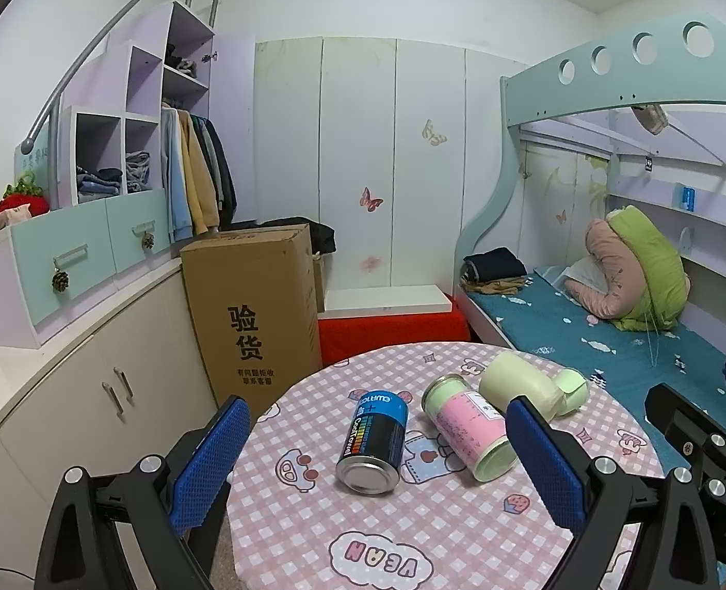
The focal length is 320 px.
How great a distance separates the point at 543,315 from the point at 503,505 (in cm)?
128.8

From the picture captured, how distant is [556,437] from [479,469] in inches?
10.09

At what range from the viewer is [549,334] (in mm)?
1171

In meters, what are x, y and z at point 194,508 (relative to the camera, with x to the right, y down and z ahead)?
(-0.046, 0.056, 0.062)

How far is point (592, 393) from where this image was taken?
409mm

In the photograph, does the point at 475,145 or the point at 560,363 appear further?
the point at 475,145

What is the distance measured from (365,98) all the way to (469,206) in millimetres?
847

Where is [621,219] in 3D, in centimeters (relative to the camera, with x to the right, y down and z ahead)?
(133.1, -41.3, 121.9)

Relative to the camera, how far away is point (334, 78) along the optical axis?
143.2 centimetres

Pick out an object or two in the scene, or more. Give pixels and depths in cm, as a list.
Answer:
- tall cardboard box (254,308): 108.4 cm
- red bench (391,327): 150.0 cm
- pale green cup (522,386): 36.2 cm
- round pink checked table (376,567): 21.1 cm
- teal mattress (608,335): 111.2 cm

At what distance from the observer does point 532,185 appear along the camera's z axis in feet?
5.464

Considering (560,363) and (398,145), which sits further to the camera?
(398,145)

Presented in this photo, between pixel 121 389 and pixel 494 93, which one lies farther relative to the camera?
pixel 494 93

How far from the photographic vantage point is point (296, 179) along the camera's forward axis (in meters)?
1.620

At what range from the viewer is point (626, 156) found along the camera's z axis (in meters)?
1.452

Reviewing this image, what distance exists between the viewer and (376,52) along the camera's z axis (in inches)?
54.39

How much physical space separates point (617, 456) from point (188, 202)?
1432 millimetres

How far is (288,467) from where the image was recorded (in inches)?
13.15
